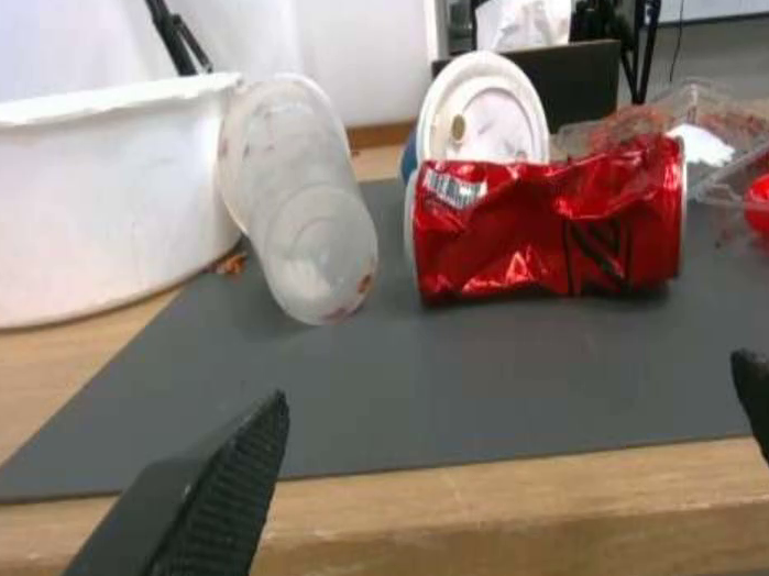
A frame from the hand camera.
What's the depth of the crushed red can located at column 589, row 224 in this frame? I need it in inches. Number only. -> 10.2
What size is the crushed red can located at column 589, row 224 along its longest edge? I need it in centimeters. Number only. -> 13.0
